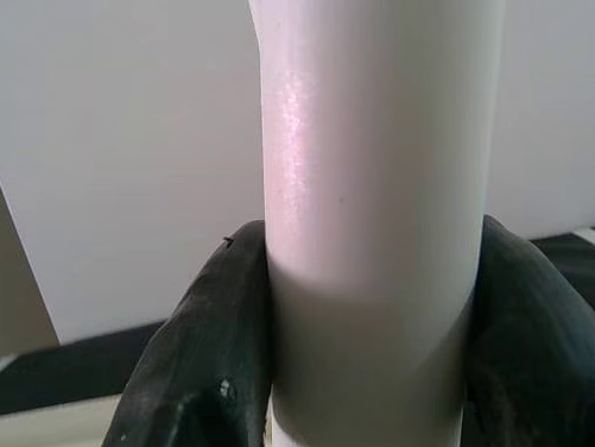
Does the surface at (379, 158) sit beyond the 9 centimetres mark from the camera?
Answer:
no
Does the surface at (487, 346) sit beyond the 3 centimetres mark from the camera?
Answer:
yes
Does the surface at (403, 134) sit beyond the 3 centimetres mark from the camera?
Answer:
yes
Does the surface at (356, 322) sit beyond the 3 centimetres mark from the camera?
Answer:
yes
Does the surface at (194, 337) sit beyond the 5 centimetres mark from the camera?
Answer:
yes
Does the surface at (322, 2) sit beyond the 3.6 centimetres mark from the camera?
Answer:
yes
